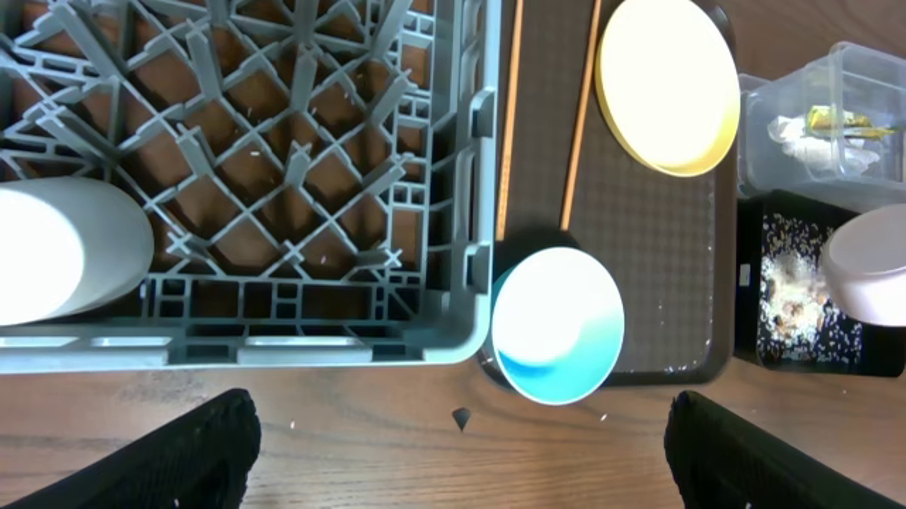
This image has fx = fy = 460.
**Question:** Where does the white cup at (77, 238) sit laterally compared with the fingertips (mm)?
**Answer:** left: 162 mm

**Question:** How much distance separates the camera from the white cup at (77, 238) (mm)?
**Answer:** 195 mm

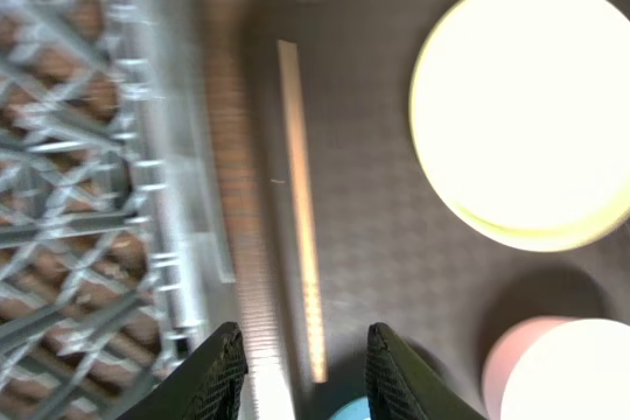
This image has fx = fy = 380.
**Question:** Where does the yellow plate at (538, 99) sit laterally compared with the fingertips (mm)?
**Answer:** right: 176 mm

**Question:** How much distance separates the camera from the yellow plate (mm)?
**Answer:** 276 mm

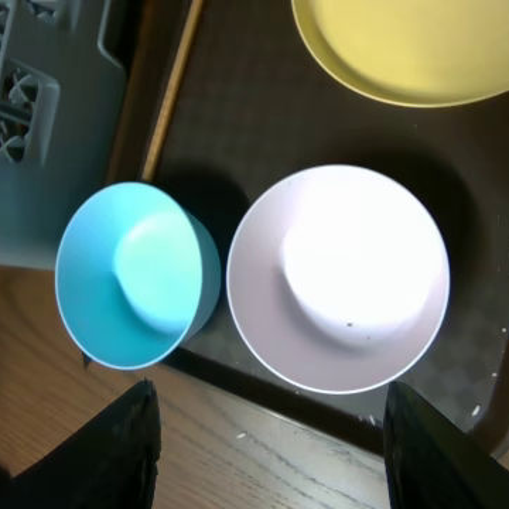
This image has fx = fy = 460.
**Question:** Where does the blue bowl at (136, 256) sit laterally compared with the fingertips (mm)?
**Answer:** left: 99 mm

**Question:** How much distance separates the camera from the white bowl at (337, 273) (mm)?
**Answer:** 283 mm

